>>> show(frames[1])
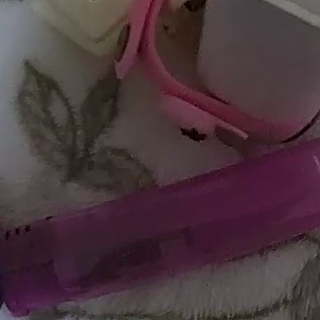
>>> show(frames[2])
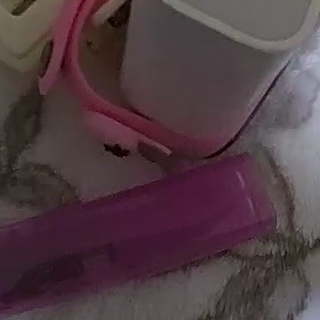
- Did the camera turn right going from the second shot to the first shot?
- no
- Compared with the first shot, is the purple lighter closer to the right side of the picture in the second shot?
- no
